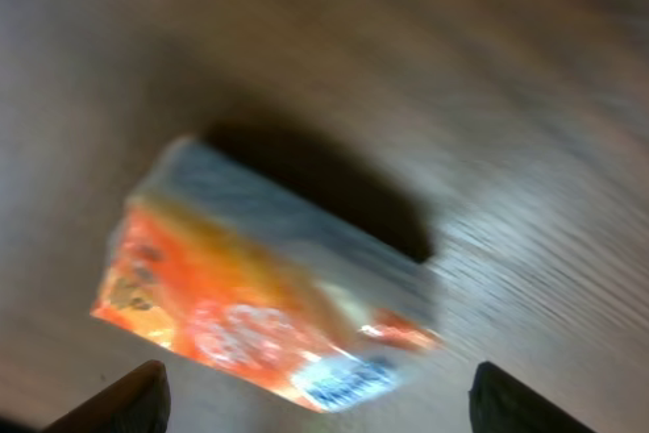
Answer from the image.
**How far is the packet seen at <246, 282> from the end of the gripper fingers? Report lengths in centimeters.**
2.8

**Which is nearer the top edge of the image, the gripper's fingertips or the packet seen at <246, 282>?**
the packet seen at <246, 282>

